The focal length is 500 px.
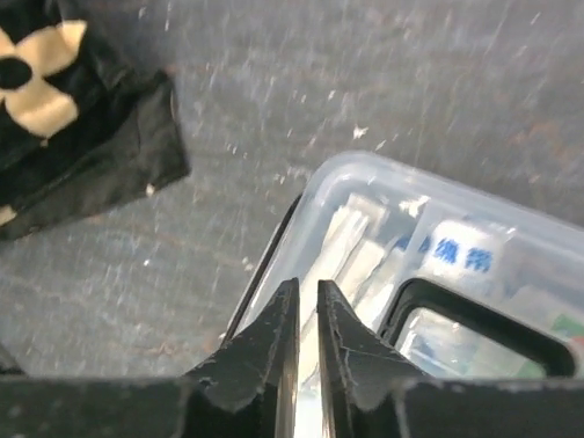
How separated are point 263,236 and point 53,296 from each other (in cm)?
24.2

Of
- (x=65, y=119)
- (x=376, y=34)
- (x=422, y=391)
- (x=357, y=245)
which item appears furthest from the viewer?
(x=65, y=119)

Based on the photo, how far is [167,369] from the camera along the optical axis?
429 millimetres

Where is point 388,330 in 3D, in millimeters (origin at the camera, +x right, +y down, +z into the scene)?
(43, 50, 220)

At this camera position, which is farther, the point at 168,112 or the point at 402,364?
the point at 168,112

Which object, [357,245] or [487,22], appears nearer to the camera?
[357,245]

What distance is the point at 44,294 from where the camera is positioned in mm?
516

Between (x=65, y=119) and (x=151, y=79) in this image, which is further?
(x=151, y=79)

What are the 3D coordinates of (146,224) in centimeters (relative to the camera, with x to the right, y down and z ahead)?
(-13.7, 0.5, 48.1)

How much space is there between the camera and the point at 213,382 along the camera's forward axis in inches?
2.95

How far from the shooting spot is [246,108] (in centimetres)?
46.5

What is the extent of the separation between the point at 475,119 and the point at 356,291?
7.77 inches

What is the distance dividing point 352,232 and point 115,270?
31.3 cm

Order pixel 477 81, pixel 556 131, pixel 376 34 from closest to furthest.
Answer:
pixel 556 131
pixel 477 81
pixel 376 34

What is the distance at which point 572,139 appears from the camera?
0.334m

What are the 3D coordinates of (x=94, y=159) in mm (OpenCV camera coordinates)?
(-200, -60, 517)

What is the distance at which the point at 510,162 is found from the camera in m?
0.349

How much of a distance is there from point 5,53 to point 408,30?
0.340 meters

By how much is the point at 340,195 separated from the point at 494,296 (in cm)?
8.8

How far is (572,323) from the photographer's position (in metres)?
0.192

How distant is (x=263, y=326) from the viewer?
103mm

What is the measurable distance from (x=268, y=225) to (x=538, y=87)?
23.1 cm

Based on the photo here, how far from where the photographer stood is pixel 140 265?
47.0 cm
